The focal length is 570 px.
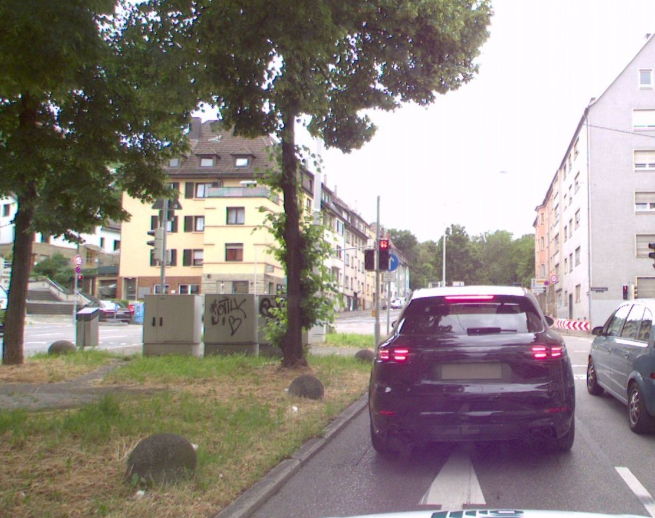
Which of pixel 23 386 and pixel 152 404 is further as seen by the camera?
pixel 23 386

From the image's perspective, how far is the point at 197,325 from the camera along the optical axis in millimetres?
13747

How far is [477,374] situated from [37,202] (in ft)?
30.1

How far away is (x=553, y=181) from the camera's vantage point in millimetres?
51376

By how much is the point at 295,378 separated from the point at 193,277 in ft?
151

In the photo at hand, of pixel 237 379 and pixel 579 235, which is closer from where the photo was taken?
pixel 237 379

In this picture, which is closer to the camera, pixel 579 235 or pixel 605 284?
pixel 605 284

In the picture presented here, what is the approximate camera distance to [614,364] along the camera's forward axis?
273 inches

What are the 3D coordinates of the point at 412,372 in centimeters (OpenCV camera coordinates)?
(77, 99, 499)

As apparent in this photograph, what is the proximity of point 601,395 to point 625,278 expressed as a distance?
28.1 metres

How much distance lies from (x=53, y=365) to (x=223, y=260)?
3896cm

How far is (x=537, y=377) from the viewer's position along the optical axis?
4.65 meters

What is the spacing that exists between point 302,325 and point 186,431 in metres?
4.74

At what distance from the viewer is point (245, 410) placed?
22.8 ft

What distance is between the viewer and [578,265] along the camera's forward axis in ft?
126

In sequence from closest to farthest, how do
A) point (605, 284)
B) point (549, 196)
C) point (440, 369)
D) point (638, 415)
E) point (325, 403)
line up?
point (440, 369) < point (638, 415) < point (325, 403) < point (605, 284) < point (549, 196)

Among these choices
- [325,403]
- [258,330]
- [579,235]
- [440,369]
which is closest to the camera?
[440,369]

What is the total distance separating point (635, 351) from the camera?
6050 millimetres

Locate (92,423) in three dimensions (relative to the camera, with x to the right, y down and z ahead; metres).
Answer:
(-2.10, 1.54, 6.00)

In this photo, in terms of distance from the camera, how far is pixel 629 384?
608 cm

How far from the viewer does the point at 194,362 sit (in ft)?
37.6

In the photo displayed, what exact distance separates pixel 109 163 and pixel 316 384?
5660 mm

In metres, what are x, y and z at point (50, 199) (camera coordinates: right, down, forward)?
(-4.18, -0.89, 10.52)
